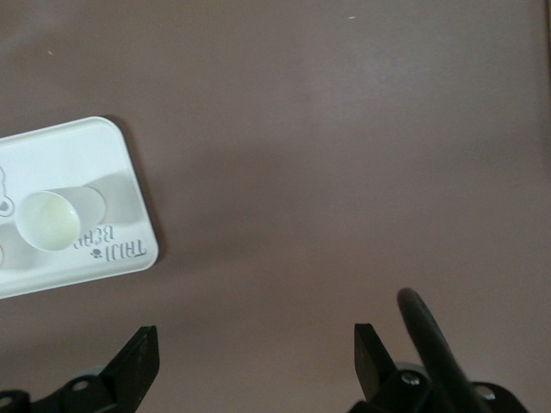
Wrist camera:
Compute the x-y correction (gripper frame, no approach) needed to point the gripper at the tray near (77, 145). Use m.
Left by 0.26 m / up by 0.11 m.

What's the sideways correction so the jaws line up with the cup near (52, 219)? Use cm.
Left by 28 cm.

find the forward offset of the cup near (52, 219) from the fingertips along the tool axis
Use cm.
~27 cm.

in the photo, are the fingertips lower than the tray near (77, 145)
Yes.

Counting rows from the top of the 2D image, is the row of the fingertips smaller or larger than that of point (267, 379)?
Smaller.

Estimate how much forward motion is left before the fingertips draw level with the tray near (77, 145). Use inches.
~12 in.

